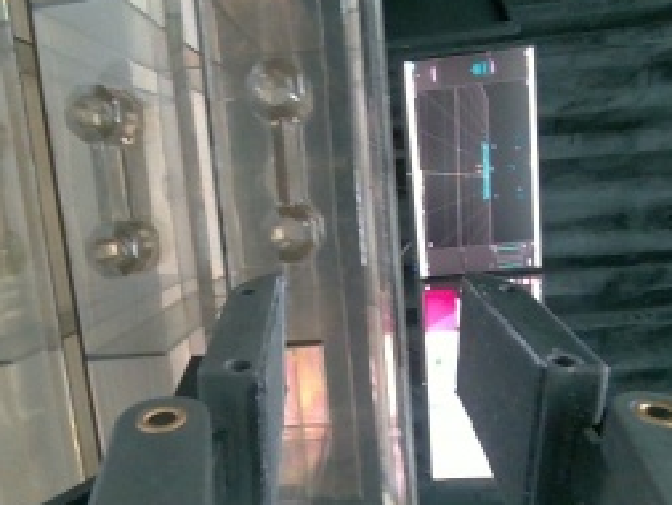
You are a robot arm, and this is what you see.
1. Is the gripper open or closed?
It is open.
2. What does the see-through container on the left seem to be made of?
Clear plastic
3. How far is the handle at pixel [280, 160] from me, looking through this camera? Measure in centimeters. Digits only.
9.4
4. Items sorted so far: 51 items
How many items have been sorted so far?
51 items
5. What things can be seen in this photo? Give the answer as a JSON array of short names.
["gripper fingers", "clear plastic container with dumbbell-shaped mouldings", "lit screen", "dark ridged surface"]
